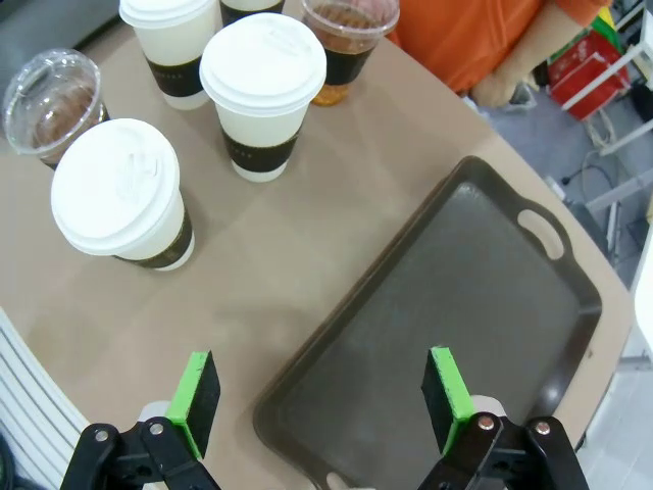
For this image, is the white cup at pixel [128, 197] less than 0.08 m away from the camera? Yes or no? no
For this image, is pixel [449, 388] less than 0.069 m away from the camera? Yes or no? no
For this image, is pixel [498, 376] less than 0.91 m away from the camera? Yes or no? yes
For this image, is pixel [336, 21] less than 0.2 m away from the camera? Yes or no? no
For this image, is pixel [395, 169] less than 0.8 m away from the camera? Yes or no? yes
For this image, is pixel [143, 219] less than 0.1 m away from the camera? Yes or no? no
